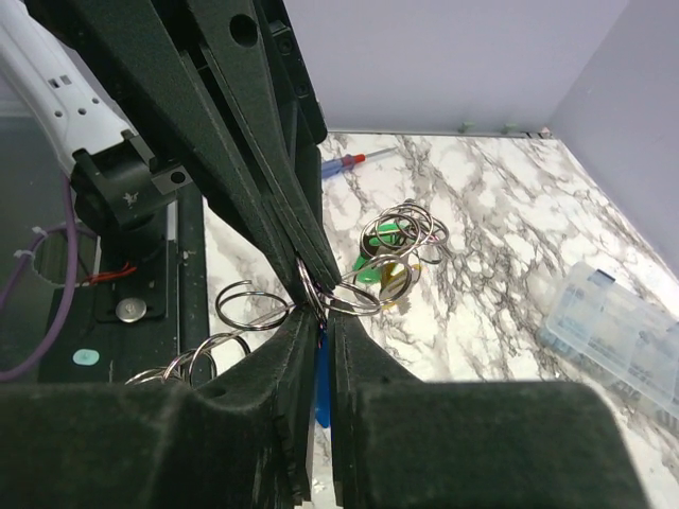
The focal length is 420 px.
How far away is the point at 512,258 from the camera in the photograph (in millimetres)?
608

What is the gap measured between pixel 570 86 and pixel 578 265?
45.6cm

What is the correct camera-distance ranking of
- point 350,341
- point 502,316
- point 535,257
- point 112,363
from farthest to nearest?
point 535,257
point 502,316
point 112,363
point 350,341

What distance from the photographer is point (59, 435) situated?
1.21 inches

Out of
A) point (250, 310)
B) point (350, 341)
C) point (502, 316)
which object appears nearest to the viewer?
point (350, 341)

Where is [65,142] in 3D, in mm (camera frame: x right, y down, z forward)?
(-244, -101, 362)

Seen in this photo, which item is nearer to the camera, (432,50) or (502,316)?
(502,316)

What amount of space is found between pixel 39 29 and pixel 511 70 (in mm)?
720

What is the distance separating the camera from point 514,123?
87.0 centimetres

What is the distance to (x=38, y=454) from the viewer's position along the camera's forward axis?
0.099 feet

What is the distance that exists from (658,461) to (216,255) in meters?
0.56

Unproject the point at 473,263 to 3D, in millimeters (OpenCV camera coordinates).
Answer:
(185, 8, 587)

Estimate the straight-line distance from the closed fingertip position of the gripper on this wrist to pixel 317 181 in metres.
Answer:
0.05

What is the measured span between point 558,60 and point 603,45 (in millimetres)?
80

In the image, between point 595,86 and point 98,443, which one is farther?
point 595,86

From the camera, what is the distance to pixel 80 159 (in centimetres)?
36.0

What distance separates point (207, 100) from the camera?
0.12 meters

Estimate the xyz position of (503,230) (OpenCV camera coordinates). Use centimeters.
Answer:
(24.8, -4.2, 64.0)

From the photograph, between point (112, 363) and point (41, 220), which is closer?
point (112, 363)

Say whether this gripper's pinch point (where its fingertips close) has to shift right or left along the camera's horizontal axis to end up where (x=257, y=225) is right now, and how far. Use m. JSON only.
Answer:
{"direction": "left", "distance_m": 0.020}

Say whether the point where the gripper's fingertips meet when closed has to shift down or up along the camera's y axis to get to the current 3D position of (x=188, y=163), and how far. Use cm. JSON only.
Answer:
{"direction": "up", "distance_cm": 5.4}

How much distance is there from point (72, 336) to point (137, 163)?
18.8cm

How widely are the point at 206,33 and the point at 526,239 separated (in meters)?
0.61

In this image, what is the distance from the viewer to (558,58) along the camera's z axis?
76.6 cm

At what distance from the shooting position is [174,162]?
17.7cm

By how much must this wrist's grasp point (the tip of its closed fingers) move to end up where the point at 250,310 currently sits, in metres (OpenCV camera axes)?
(-0.099, 0.041, 0.325)

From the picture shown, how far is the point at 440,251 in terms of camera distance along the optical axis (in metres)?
0.59
